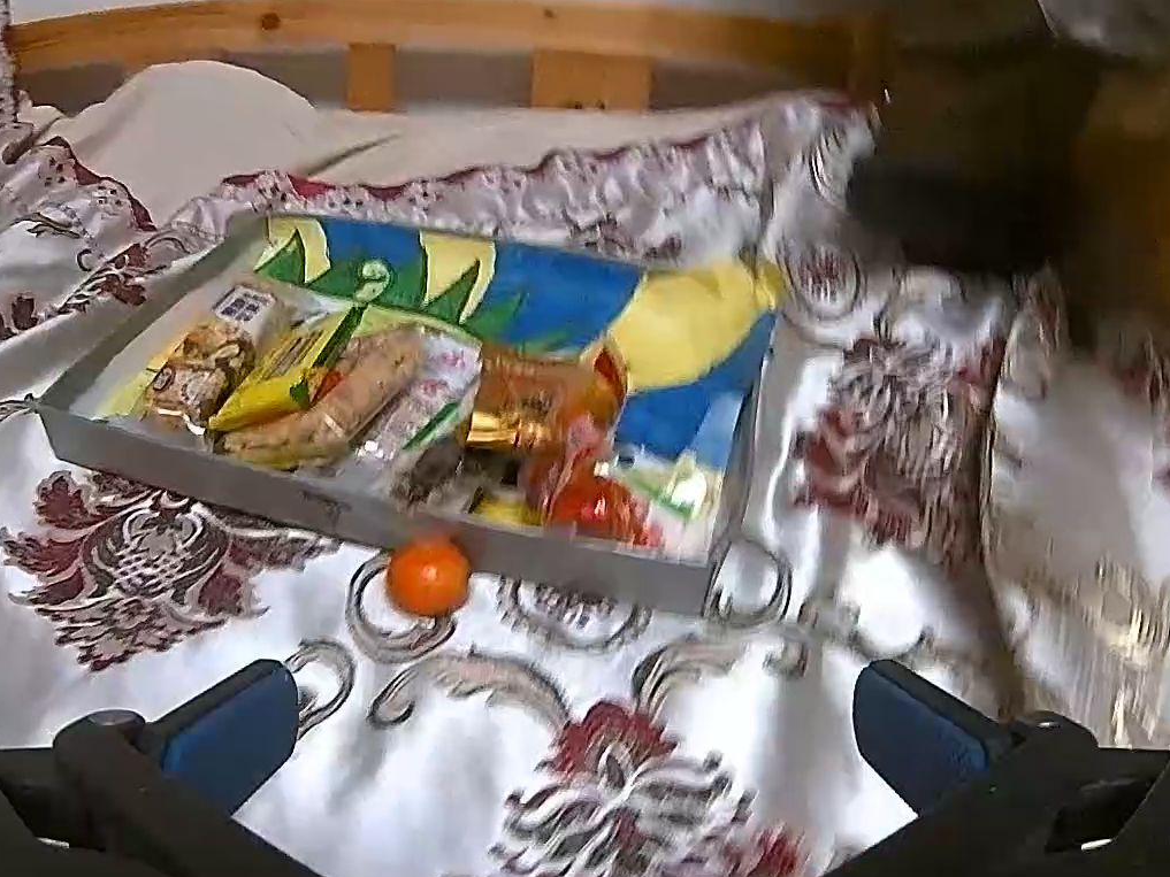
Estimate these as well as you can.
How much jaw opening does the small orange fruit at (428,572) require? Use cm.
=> 3.5 cm
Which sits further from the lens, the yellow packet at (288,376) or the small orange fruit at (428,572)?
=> the yellow packet
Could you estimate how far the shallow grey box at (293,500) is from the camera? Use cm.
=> 37.1 cm
